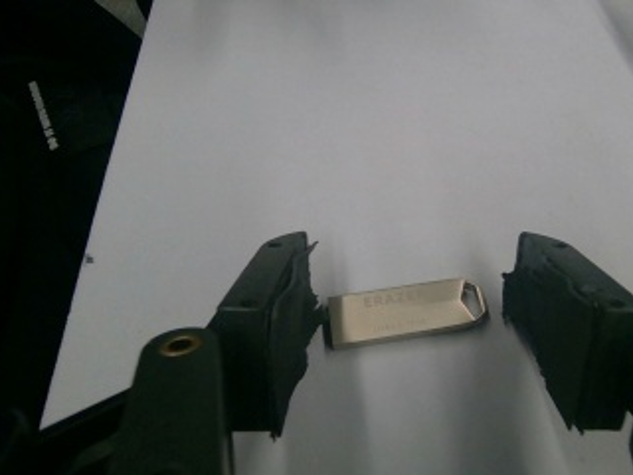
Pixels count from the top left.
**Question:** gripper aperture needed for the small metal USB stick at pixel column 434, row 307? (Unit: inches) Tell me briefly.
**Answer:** Just about 0.5 inches.

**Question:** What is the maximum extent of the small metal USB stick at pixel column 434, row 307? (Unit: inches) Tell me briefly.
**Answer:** Roughly 1.5 inches at its longest.

